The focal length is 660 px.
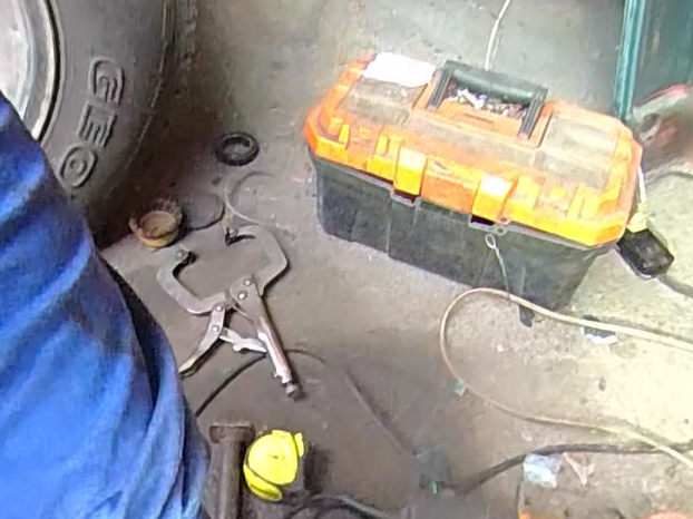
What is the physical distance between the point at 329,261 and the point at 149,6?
406 mm

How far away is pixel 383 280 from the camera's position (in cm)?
89.4

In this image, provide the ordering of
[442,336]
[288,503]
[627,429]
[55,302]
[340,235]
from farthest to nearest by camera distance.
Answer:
[340,235] > [442,336] > [627,429] > [288,503] > [55,302]

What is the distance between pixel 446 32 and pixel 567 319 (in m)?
0.738

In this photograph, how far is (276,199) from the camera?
3.215 feet

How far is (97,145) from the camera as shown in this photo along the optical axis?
0.732m

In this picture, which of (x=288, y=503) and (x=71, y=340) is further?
(x=288, y=503)

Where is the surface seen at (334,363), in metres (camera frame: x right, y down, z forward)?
(-0.014, 0.127, 0.803)

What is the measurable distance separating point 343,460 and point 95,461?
1.765ft

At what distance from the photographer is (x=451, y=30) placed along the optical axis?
53.31 inches

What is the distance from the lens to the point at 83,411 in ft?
0.676

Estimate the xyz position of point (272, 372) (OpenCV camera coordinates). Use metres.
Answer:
(-0.088, 0.135, 0.782)

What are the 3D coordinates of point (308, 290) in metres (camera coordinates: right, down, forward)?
(-0.049, 0.039, 0.838)

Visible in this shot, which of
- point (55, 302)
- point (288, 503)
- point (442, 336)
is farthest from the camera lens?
point (442, 336)

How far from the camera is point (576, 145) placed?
2.532ft

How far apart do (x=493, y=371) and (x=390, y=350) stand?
128 mm

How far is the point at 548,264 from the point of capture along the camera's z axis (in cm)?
79.1

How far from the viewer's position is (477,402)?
30.09 inches

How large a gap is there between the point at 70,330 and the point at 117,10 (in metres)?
0.527

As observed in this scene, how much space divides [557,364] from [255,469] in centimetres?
39.2

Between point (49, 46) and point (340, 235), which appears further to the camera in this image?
point (340, 235)

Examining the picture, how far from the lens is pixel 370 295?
877 millimetres

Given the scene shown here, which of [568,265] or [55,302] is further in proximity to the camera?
[568,265]
